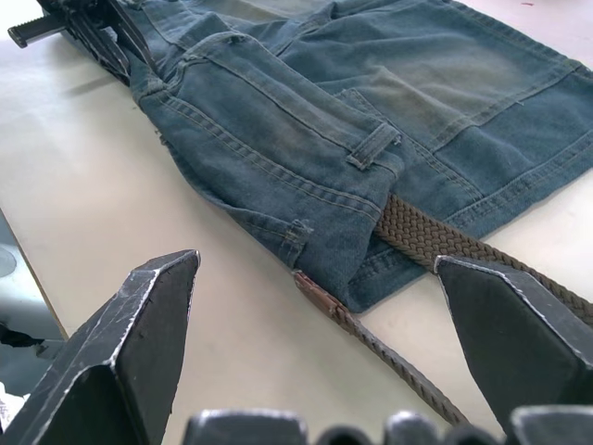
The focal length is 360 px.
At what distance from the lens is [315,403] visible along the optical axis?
17.0cm

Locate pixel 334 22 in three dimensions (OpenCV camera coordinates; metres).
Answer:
(0.041, -0.215, 0.391)

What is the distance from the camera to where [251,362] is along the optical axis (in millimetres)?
181

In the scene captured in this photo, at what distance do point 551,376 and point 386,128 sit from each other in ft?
0.720

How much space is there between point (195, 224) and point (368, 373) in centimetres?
13.8

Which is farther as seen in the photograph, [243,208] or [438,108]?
[438,108]

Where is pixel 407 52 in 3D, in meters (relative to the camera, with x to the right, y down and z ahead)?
(0.112, -0.169, 0.363)

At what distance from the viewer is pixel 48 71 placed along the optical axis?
0.352m

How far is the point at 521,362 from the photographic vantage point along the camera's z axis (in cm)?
6.9

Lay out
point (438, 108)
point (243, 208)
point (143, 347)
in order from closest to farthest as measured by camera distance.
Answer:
point (143, 347) < point (243, 208) < point (438, 108)

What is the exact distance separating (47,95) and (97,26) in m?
0.078

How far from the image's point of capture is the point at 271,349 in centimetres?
18.6

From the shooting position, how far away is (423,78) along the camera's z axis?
33.7 cm

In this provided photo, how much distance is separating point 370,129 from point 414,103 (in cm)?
7.2

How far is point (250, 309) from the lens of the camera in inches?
7.85

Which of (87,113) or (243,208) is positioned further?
(87,113)

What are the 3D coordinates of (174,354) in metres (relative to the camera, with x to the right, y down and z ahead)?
(-0.028, 0.031, 0.082)

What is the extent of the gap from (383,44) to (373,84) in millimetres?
75

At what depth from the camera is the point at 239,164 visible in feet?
0.806

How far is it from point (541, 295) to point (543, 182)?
0.221 m

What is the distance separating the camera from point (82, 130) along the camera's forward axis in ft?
0.973

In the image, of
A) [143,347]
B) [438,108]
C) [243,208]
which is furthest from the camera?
[438,108]

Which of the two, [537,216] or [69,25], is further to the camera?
[69,25]
